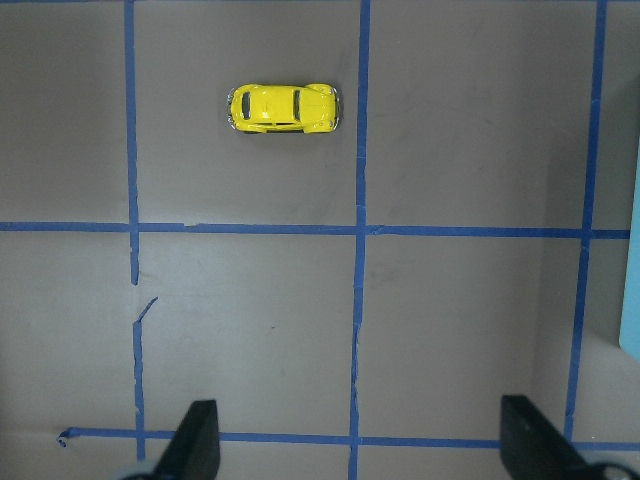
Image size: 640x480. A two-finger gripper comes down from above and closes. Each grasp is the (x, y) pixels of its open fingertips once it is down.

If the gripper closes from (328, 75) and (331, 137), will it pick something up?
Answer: No

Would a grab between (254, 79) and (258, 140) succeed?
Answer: Yes

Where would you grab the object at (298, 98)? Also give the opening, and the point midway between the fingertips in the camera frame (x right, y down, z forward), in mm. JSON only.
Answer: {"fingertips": [[282, 80], [283, 142]], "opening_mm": 62, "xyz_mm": [-40, -132, 478]}

